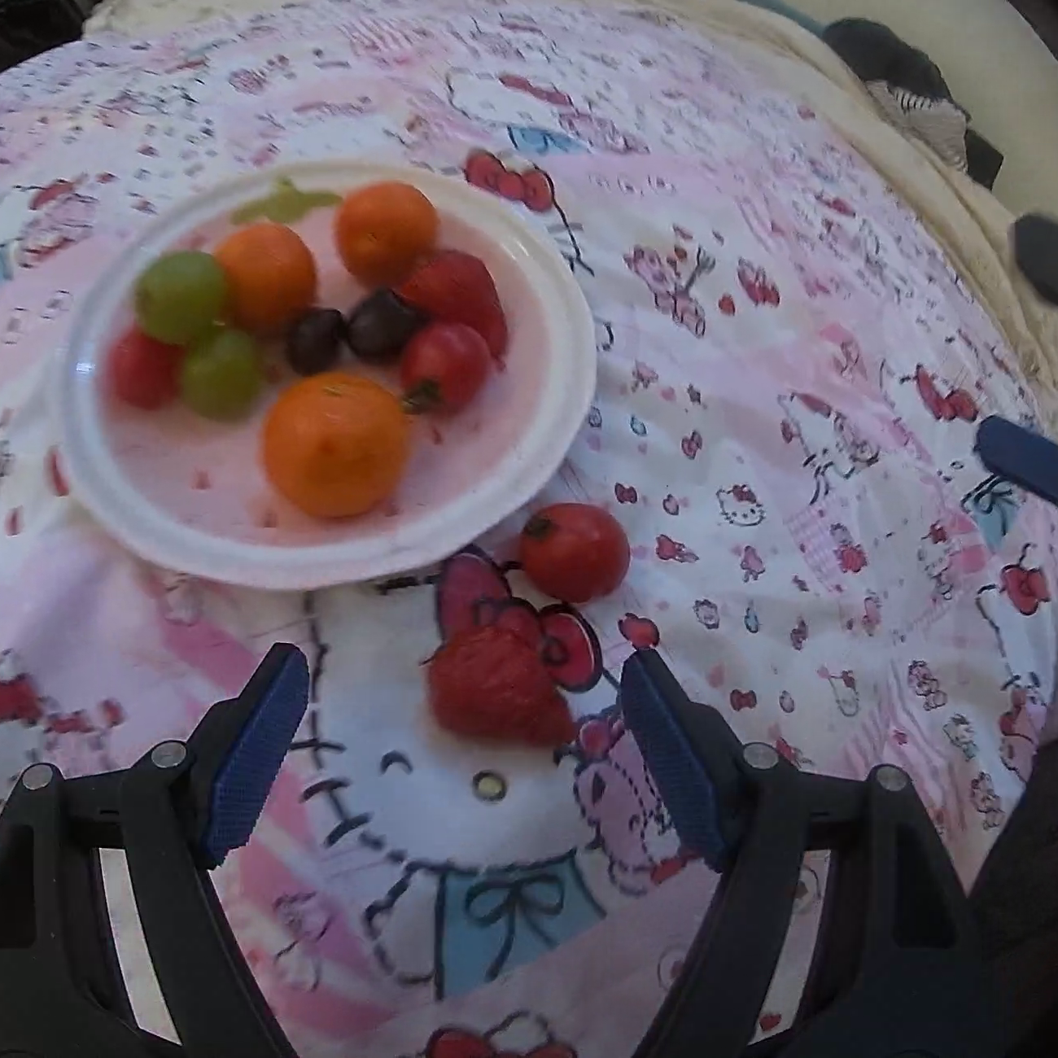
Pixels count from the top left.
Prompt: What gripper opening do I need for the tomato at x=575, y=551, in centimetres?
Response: Approximately 3.4 cm.

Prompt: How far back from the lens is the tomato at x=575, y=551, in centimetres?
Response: I'd say 13.7 cm.

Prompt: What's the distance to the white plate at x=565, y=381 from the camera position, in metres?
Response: 0.163 m or so.

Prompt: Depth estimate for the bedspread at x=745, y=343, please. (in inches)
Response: 7.9 in from the camera.

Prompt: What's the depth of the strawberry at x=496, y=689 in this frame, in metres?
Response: The camera is 0.115 m from the strawberry at x=496, y=689.

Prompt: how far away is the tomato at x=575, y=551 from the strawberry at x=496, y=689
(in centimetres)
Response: roughly 4.5 cm

